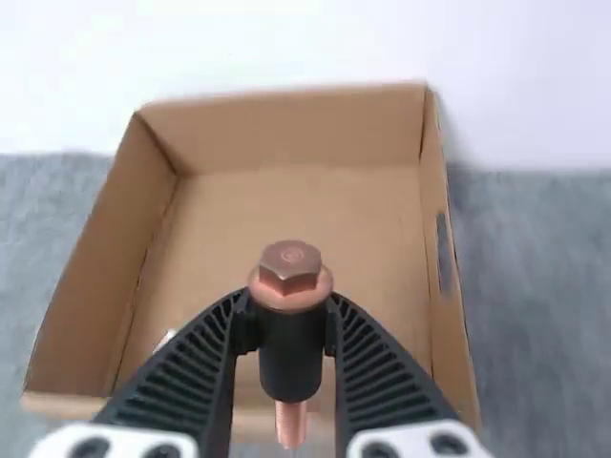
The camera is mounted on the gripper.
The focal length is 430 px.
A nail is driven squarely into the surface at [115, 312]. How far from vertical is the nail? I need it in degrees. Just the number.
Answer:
88
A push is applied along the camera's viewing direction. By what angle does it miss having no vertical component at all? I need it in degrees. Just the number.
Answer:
54
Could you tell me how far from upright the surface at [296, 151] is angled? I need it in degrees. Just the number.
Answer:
9
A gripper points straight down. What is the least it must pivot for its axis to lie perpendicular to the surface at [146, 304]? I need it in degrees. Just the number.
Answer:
24
